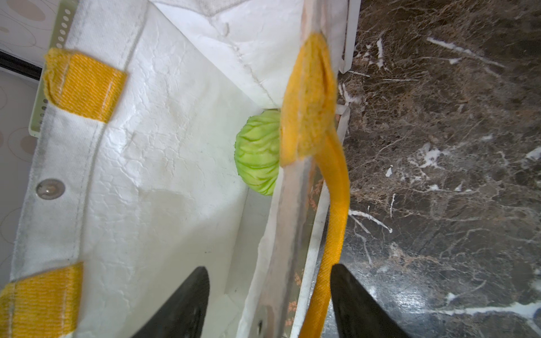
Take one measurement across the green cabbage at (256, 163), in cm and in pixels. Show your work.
Actual size ≈ 8.3 cm
Edge pixels: (256, 191), (257, 115)
Size in the image = √((257 - 256)² + (191 - 115)²) = 76 px
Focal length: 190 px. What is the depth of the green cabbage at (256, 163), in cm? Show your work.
Depth = focal length × actual size / size in the image = 190 × 8.3 / 76 = 20.8 cm
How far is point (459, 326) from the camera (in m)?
0.205
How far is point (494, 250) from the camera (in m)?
0.201
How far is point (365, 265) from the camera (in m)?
0.240
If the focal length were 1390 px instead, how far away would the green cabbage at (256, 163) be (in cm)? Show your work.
Depth = focal length × actual size / size in the image = 1390 × 8.3 / 76 = 151.8 cm
